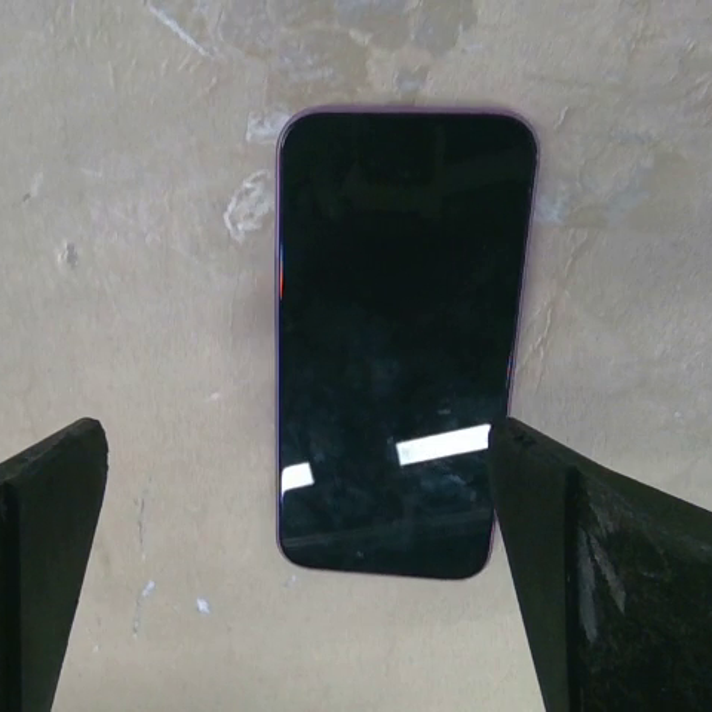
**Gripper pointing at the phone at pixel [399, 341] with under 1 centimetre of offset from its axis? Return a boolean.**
false

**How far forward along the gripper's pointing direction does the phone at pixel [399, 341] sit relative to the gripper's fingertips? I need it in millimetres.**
44 millimetres

